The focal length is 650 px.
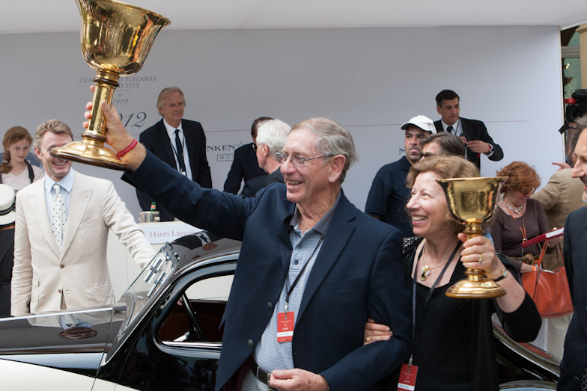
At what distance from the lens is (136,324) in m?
2.64

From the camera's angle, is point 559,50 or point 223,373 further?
point 559,50

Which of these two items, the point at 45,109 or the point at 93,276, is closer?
the point at 93,276

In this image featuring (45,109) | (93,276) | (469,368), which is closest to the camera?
(469,368)

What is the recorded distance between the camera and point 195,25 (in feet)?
23.8

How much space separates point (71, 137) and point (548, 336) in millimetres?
3732

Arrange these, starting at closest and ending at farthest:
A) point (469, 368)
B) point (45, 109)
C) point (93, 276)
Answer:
1. point (469, 368)
2. point (93, 276)
3. point (45, 109)

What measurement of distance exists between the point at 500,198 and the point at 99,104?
332 centimetres

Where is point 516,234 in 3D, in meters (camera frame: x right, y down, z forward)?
(1.64, 0.29, 4.76)

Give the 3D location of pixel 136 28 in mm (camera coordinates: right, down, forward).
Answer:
(-467, -500, 1934)

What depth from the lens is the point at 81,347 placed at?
105 inches

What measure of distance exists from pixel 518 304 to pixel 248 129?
584 centimetres

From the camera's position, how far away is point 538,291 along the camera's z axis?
4056 mm

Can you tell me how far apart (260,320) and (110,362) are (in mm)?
788

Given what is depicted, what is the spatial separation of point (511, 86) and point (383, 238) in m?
6.56

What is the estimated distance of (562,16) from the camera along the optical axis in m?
7.47

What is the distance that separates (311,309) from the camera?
2.10m

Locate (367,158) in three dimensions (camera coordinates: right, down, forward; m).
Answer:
(0.89, -0.44, 7.83)

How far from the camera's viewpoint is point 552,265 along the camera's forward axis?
5.05 meters

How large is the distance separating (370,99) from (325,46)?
0.84 meters

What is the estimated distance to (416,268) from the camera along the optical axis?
7.65ft

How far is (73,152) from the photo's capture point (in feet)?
5.86
